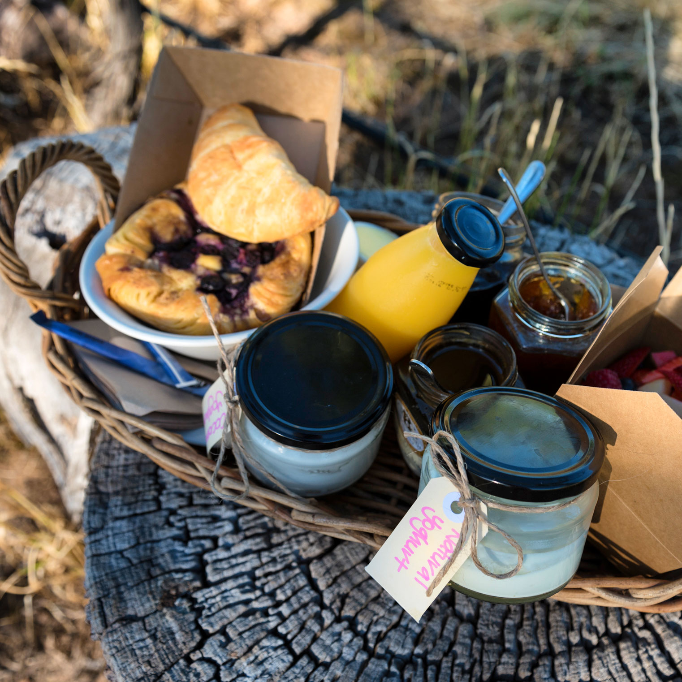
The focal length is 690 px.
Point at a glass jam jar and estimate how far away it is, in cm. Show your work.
Position in the image: (527, 479)
Edge pixels: (512, 389), (537, 599)
Span in pixels = sqrt((537 - 512)**2 + (599 - 389)**2) = 211 px
Actual span ~ 9.0 cm
Depth = focal length * actual span / span in pixels = 690 * 9.0 / 211 = 29.4 cm
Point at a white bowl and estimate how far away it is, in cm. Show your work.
Position in the image: (206, 345)
Edge pixels: (91, 310), (357, 263)
Span in pixels = sqrt((357 - 91)**2 + (310 - 263)**2) = 270 px
Actual span ~ 16.0 cm
Depth = focal length * actual span / span in pixels = 690 * 16.0 / 270 = 40.9 cm
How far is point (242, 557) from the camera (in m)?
0.365
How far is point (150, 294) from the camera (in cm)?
38.5
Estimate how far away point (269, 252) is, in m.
0.433
